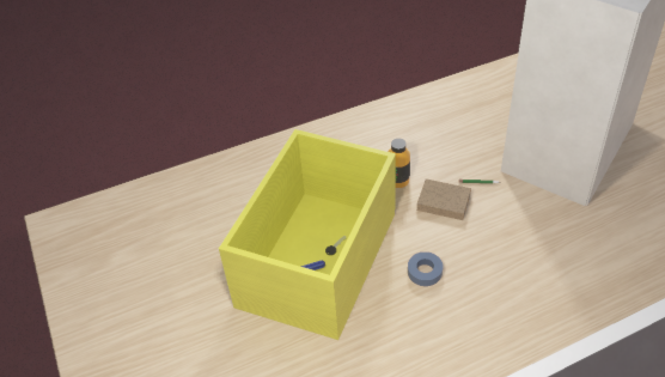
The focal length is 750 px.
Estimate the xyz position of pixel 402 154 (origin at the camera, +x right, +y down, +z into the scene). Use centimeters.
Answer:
(13.8, -6.6, 148.1)

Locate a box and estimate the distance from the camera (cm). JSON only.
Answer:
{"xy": [444, 199], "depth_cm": 148.3}

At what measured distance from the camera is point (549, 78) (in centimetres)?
132.5

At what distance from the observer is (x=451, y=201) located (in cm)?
147.8

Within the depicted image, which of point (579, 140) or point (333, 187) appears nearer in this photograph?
point (579, 140)

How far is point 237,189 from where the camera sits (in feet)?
5.120

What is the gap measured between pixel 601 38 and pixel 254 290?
717 mm

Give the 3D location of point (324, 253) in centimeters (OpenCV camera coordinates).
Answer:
(-1.4, 12.1, 143.3)

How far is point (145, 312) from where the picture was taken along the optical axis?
1.371 m

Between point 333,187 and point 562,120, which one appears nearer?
point 562,120

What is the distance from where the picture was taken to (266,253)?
1.419 m

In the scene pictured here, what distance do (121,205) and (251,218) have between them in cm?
36.9

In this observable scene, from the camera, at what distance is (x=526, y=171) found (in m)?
1.511

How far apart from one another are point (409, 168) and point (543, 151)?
10.57 inches

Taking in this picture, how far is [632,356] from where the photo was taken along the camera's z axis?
899 millimetres

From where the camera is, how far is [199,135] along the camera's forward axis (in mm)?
2645

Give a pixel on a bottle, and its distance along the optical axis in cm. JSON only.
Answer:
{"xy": [401, 162], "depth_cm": 148.5}

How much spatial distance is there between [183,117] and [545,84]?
1651 mm
